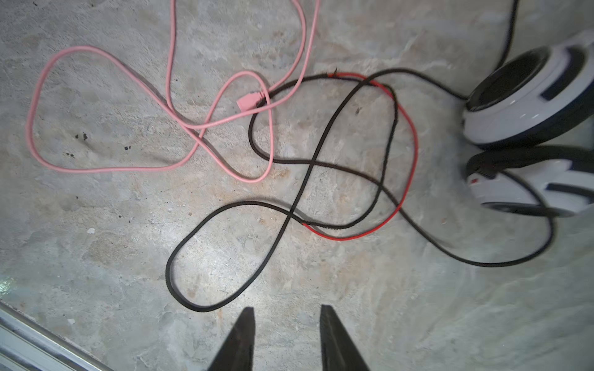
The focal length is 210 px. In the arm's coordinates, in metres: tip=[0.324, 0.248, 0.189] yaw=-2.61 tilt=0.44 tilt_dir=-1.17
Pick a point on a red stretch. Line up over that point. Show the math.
Red stretch: pixel (416, 153)
Where the gripper would land: (275, 237)
Offset right in the picture ≈ 0.180 m
Offset up in the picture ≈ 0.099 m
Picture right, in the arm's axes = (cos(yaw), sin(yaw)) = (cos(-2.61), sin(-2.61)) = (-0.862, -0.507)
Picture up, in the arm's axes = (-sin(yaw), cos(yaw)) = (0.507, -0.862)
Move = offset right × picture right + offset up × picture up = 0.180 × (-0.862, -0.507) + 0.099 × (0.507, -0.862) = (-0.105, -0.177) m
New position = tip + move = (0.324, 0.248) + (-0.105, -0.177) = (0.219, 0.071) m
Length of the move = √((-0.105)² + (-0.177)²) = 0.206 m
Lined up before the move (within 0.02 m)? 0.206 ≥ 0.02, so no
